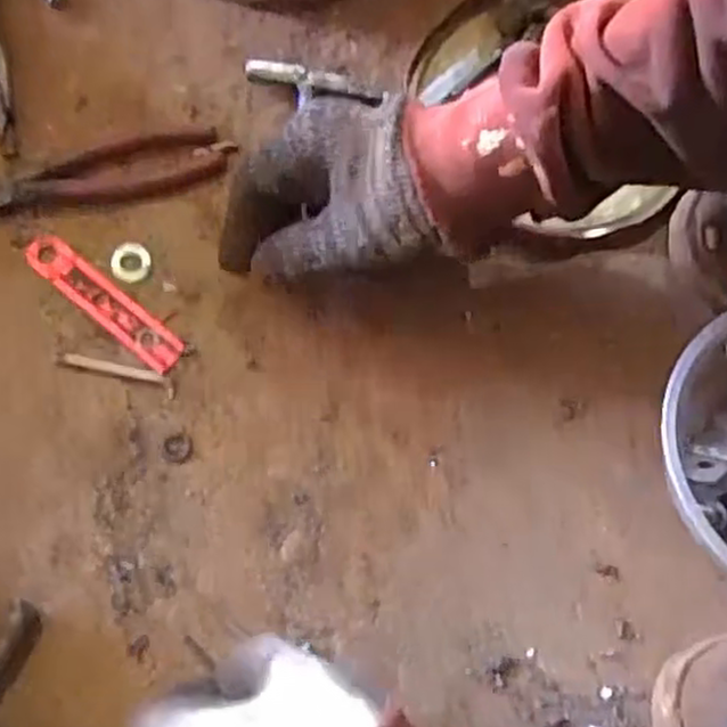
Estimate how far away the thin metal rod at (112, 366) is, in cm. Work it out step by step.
Edges: (60, 358), (166, 381)
True size ≈ 6.3 cm
Size in pixels = √((166 − 60)² + (381 − 358)²) = 108 px
Focal length ≈ 830 px
Distance = focal length × true size / size in pixels = 830 × 6.3 / 108 = 48.4 cm
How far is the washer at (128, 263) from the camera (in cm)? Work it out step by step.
Edges: (130, 241), (130, 284)
True size ≈ 2.6 cm
Size in pixels = 284 − 241 = 43 px
Distance = focal length × true size / size in pixels = 830 × 2.6 / 43 = 50.2 cm
